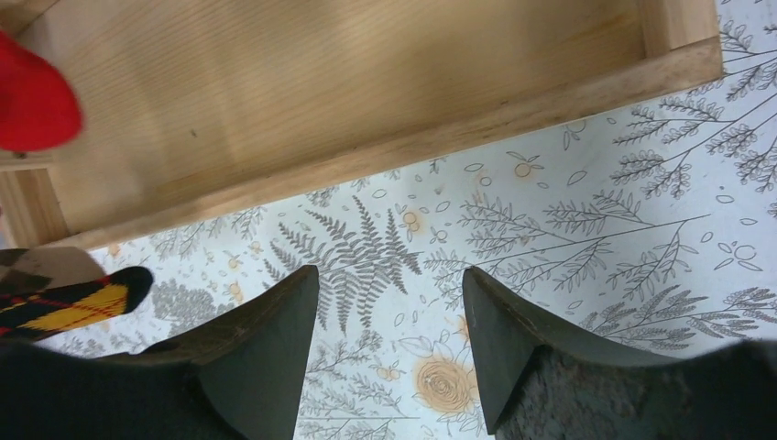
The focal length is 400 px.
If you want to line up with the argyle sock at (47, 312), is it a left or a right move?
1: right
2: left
2

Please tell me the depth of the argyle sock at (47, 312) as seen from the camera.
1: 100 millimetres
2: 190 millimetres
2

